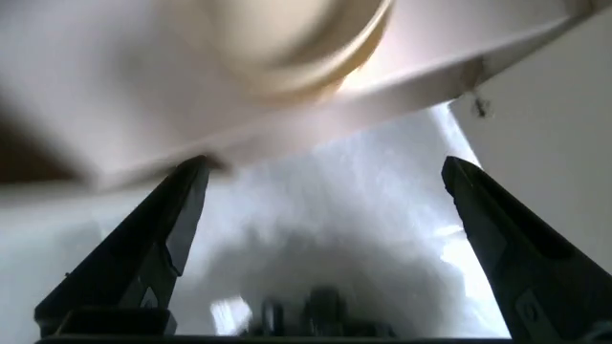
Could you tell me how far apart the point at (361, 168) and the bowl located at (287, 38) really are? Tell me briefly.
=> Just about 0.430 meters.
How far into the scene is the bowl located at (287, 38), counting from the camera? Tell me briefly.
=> 0.240 meters from the camera.
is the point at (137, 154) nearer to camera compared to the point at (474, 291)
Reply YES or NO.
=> YES
